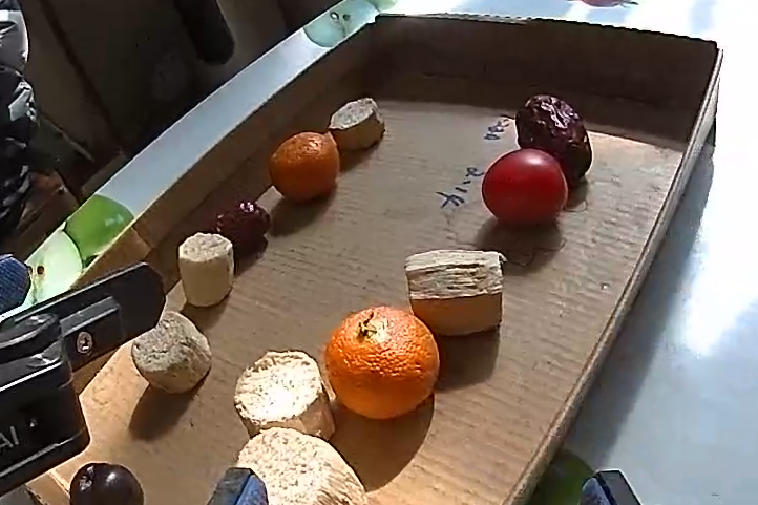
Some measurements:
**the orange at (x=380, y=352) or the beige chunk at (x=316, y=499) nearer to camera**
the beige chunk

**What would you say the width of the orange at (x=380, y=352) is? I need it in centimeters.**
3.4 cm

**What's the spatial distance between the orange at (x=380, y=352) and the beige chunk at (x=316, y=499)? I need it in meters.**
0.049 m

